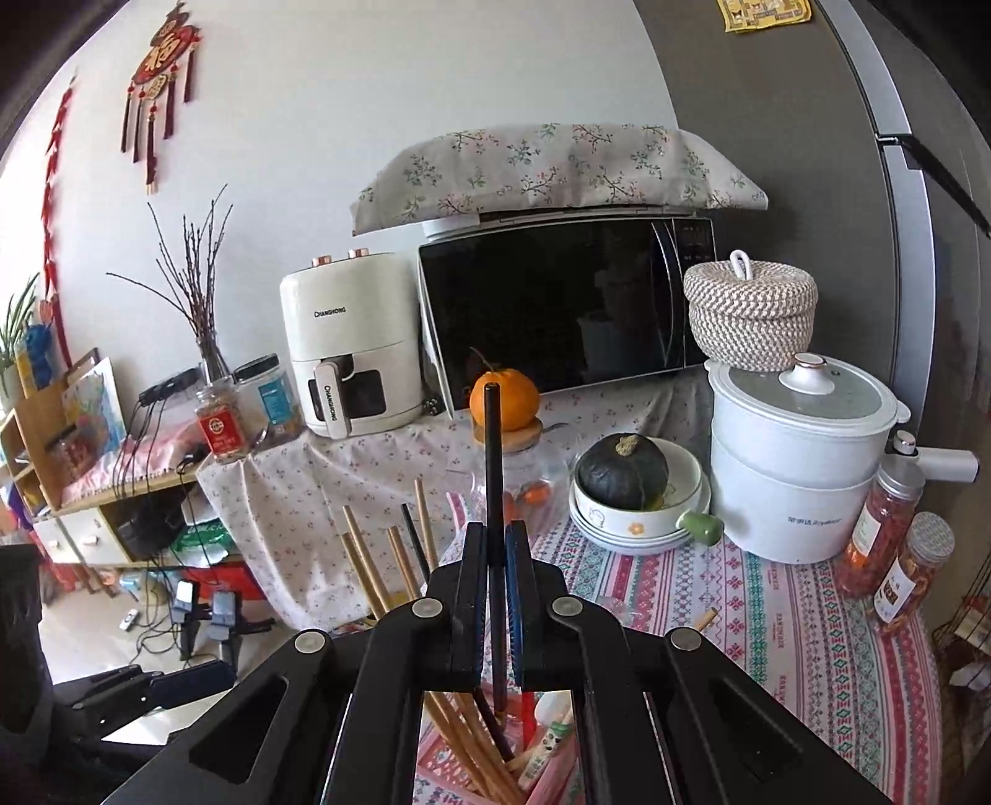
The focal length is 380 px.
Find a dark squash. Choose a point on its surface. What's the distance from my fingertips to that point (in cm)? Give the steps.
Where the fingertips would meet: at (501, 541), depth ~ 12.9 cm
Dark squash: at (624, 470), depth ~ 38.3 cm
Forward = object depth - fingertip depth = 38.3 - 12.9 = 25.4 cm
Right of the fingertips ~ 13.1 cm
Down from the fingertips ~ 0.0 cm
Total distance = sqrt(forward**2 + right**2 + down**2) = sqrt(25.4**2 + 13.1**2 + 0.0**2) = 28.6 cm
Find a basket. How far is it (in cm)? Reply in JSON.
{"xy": [751, 314], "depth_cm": 30.1}
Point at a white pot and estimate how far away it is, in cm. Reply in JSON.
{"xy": [790, 524], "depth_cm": 28.6}
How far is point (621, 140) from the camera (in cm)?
38.4
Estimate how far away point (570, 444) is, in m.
0.498
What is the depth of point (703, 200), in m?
0.414
